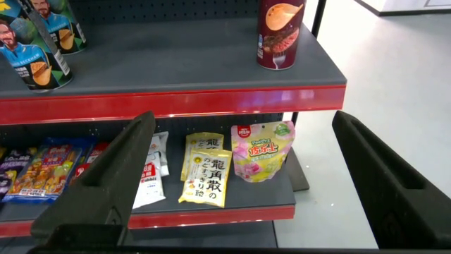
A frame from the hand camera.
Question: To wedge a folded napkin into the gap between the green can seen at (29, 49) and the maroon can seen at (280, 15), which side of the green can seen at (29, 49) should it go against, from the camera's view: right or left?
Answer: Right

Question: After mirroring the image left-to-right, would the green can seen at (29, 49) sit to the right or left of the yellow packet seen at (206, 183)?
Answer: Right

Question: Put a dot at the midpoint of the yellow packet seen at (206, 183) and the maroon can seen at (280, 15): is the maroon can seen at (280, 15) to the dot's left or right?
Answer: Right

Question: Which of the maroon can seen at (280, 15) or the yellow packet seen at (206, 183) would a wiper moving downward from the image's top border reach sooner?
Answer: The maroon can

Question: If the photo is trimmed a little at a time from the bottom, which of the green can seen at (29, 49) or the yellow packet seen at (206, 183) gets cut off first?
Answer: The yellow packet

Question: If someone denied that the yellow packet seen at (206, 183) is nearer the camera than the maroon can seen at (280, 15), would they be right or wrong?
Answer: Right

